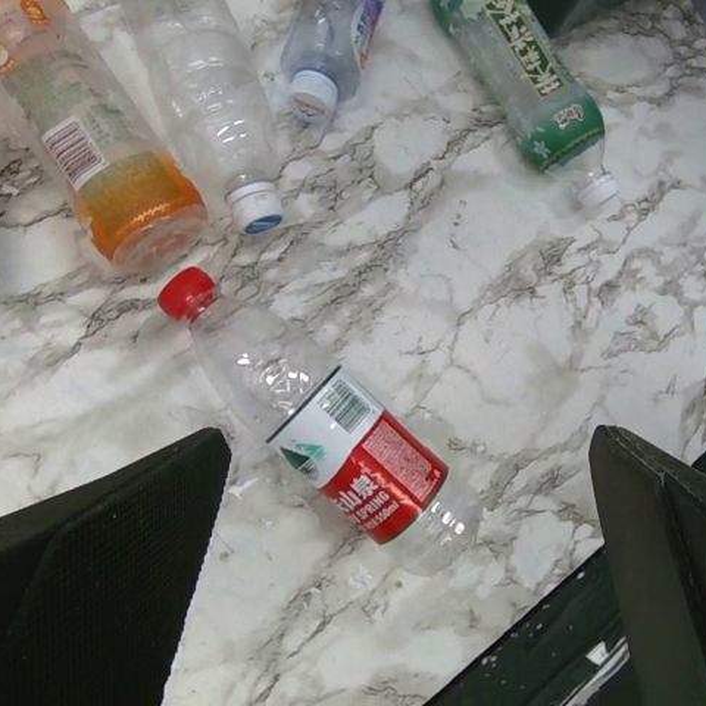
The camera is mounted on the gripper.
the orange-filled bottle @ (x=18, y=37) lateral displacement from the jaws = 21 cm to the left
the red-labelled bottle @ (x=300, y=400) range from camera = 35 cm
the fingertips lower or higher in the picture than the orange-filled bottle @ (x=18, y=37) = lower
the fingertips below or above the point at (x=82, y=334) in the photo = below
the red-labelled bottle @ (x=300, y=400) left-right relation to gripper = left
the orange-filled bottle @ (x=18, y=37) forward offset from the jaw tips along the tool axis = 27 cm
